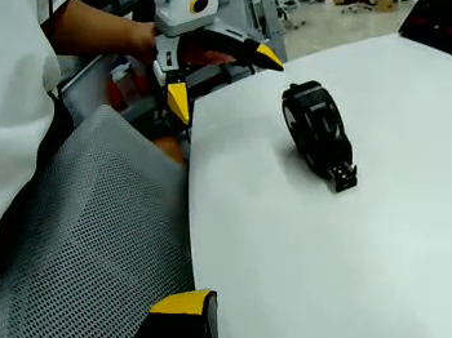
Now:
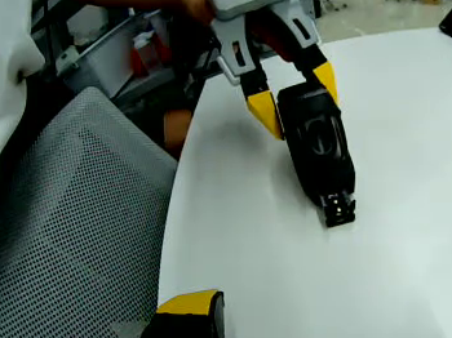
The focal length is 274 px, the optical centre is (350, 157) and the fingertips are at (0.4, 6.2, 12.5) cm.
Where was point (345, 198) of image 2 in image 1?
[347, 168]
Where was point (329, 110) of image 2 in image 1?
[328, 99]
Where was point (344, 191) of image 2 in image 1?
[345, 162]
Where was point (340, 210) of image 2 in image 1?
[344, 177]
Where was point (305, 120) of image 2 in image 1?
[310, 106]
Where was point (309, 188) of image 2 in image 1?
[316, 165]
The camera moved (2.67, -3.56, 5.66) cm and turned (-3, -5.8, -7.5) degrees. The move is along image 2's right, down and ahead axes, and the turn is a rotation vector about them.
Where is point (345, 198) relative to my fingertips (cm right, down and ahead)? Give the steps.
Same point in image 1: (347, 168)
Lens distortion: small
Without the rotation = (347, 168) rotated by (3, 5.8, 7.5) degrees = (374, 155)
Disparity in y = 155 − 198 = -43 px
Pixels from centre = 155 − 157 = -2 px
Depth = (focal length × move down − pixels from centre × move ahead) / disparity = (274 × (-3.56) − (-2) × 5.66) / (-43) = (-975.44 − (-11.32)) / (-43) = -964.12 / (-43) = 22.4 cm
Right of the camera = (x − centre x) × depth / focal length = (345 − 350) × 22.4 / 274 = -0.4 cm
Down from the camera = (y − centre y) × depth / focal length = (198 − 157) × 22.4 / 274 = 3.4 cm
Offset = (right, down, depth) − fingertips = (-0.4, 3.4, 22.4) − (0.4, 6.2, 12.5) = (-0.8, -2.8, 9.9) cm
Between the fingers? no
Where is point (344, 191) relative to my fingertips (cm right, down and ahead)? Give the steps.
Same point in image 1: (345, 162)
Lens distortion: small
Without the rotation = (345, 162) rotated by (3, 5.8, 7.5) degrees = (373, 149)
Disparity in y = 149 − 191 = -42 px
Pixels from centre = 149 − 157 = -8 px
Depth = (focal length × move down − pixels from centre × move ahead) / disparity = (274 × (-3.56) − (-8) × 5.66) / (-42) = (-975.44 − (-45.28)) / (-42) = -930.16 / (-42) = 22.1 cm
Right of the camera = (x − centre x) × depth / focal length = (344 − 350) × 22.1 / 274 = -0.5 cm
Down from the camera = (y − centre y) × depth / focal length = (191 − 157) × 22.1 / 274 = 2.7 cm
Offset = (right, down, depth) − fingertips = (-0.5, 2.7, 22.1) − (0.4, 6.2, 12.5) = (-0.9, -3.5, 9.6) cm
Between the fingers? no
